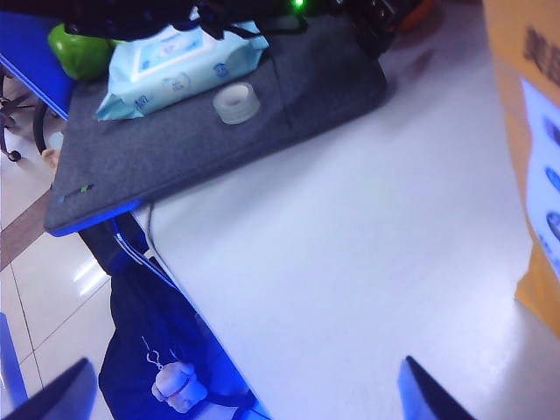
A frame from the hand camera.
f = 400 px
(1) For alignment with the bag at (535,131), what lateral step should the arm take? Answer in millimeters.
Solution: 75mm right, approximately.
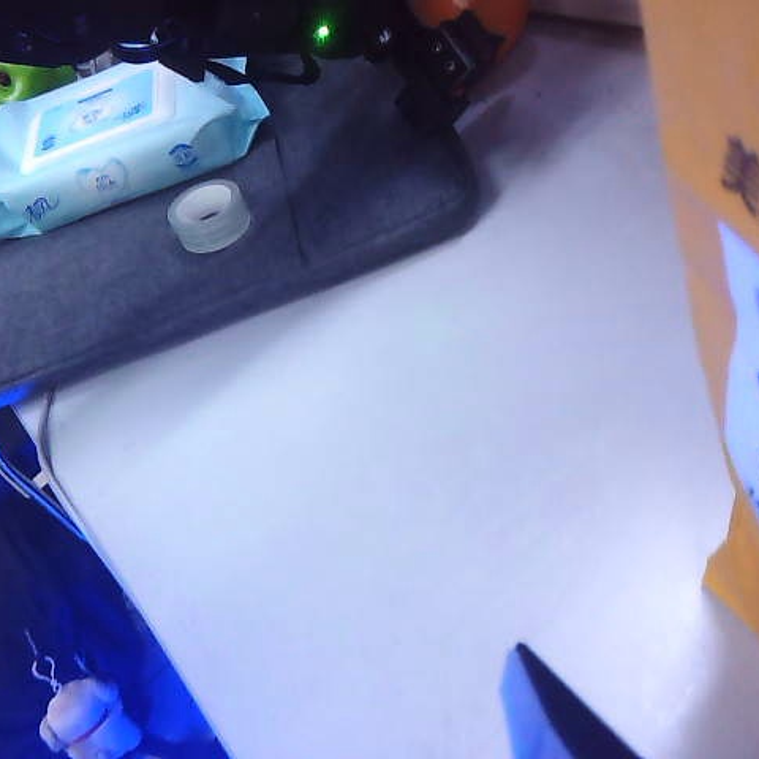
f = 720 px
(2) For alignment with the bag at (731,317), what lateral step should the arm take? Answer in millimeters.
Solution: 76mm right, approximately.
